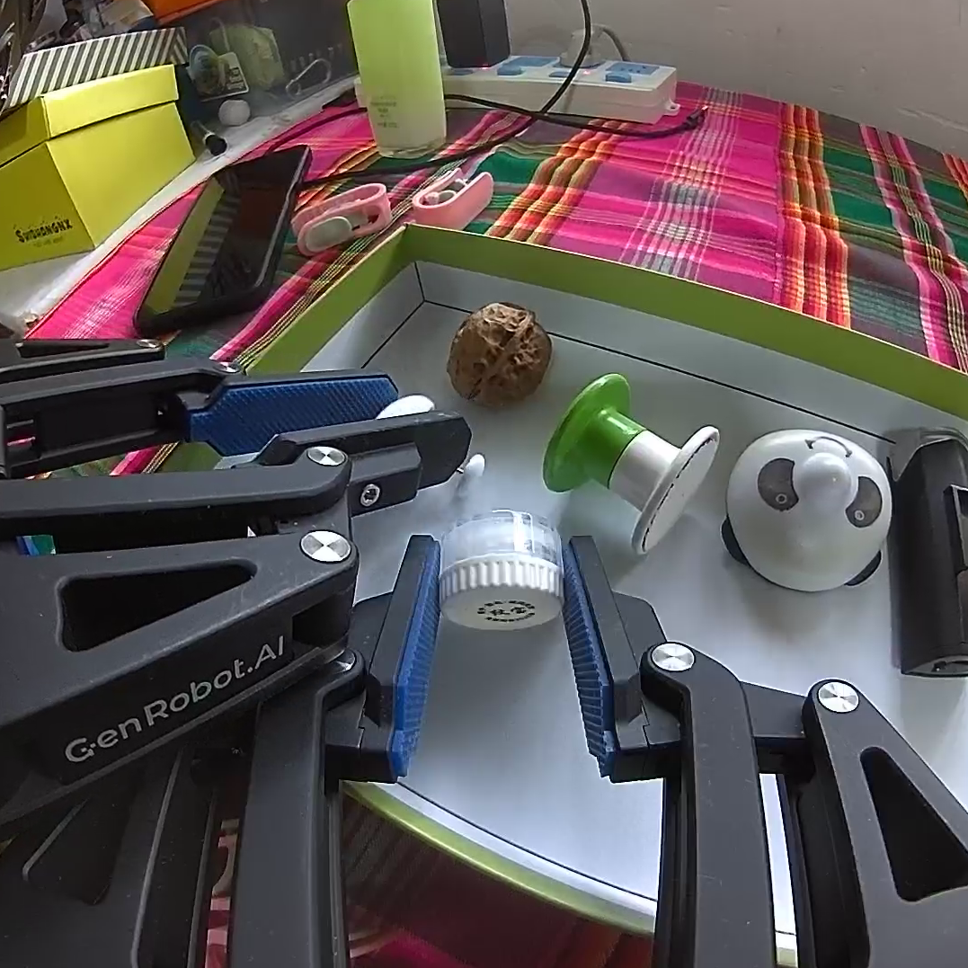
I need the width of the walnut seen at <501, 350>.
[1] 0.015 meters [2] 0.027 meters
[2]
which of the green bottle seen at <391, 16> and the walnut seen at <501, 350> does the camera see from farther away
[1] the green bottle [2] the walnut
[1]
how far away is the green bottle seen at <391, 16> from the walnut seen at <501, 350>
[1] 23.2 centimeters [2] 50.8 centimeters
[1]
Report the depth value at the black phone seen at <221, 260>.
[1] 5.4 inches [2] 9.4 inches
[2]
